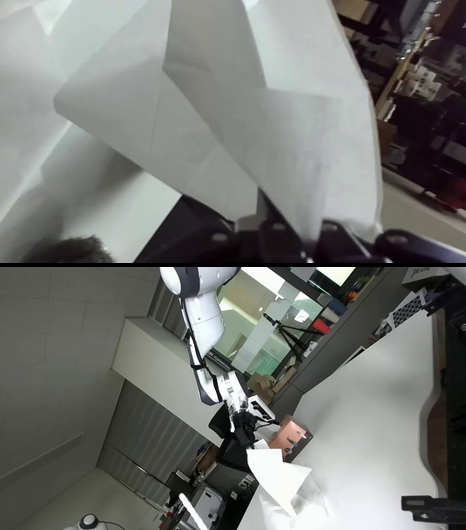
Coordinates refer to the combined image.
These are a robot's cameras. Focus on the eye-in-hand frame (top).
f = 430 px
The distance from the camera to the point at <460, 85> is 2533 mm.
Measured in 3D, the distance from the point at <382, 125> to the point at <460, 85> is 454 mm.
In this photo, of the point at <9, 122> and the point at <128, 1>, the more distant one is the point at <128, 1>.
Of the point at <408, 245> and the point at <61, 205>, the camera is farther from the point at <61, 205>.
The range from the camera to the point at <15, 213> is 351 mm.
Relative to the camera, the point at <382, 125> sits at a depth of 2691 mm.
